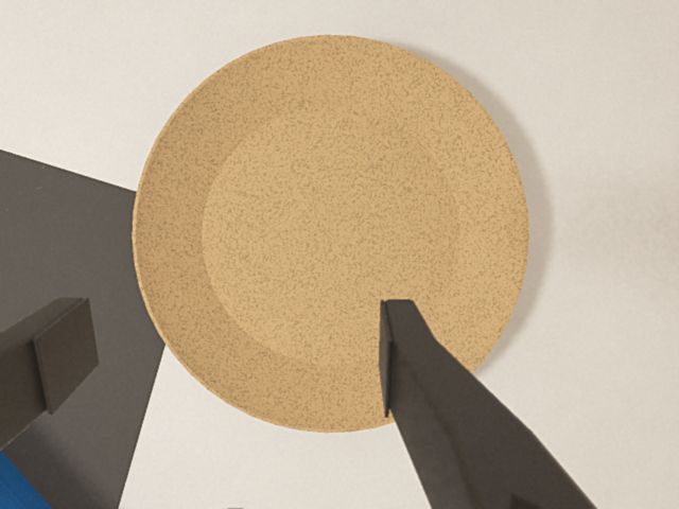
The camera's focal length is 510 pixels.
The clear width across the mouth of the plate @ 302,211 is 249 mm.
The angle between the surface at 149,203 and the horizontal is 38°.
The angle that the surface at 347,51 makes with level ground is 37°.
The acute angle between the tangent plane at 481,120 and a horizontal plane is 39°.
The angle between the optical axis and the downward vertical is 4°.
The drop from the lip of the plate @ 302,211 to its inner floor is 24 mm.
